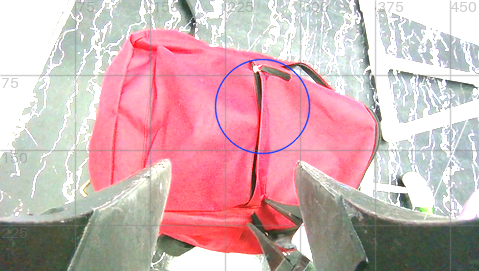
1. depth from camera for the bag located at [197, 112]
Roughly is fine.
The camera sees the bag located at [197, 112] at a depth of 32cm.
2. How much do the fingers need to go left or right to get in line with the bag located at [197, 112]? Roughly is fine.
I need to move sideways to line up with the bag located at [197, 112], and the move is 5cm left.
